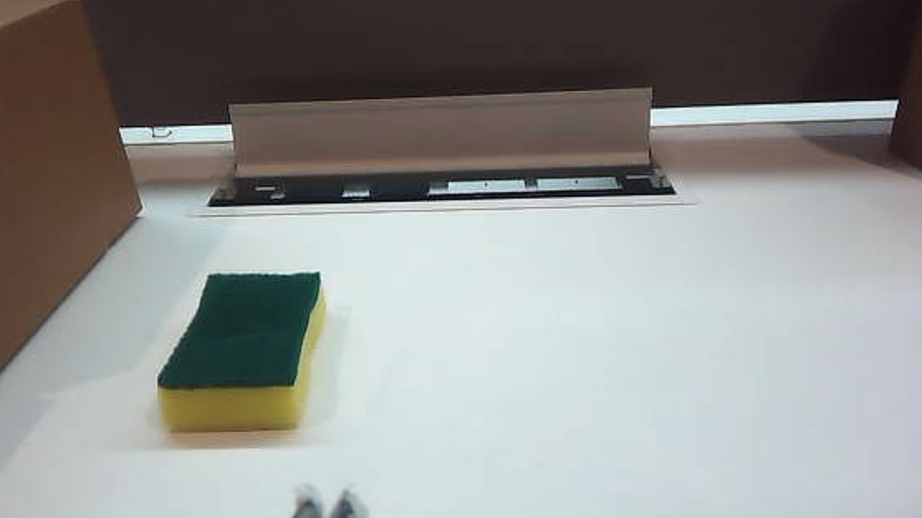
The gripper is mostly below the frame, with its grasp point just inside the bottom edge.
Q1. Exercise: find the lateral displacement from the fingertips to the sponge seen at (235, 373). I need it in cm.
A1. Left: 8cm.

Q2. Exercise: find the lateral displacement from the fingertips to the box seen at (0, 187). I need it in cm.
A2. Left: 23cm.

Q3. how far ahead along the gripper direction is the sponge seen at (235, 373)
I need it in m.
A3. 0.22m.

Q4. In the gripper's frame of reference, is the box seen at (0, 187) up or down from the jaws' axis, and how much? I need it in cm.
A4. Down: 13cm.

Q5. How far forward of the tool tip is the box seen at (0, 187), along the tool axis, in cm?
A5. 31cm.

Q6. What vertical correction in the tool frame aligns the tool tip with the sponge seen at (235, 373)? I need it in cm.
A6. Down: 18cm.

